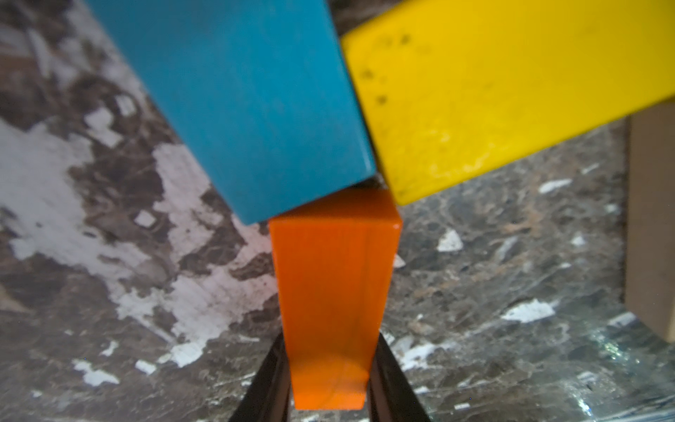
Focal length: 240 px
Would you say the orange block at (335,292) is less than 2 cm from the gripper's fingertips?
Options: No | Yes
No
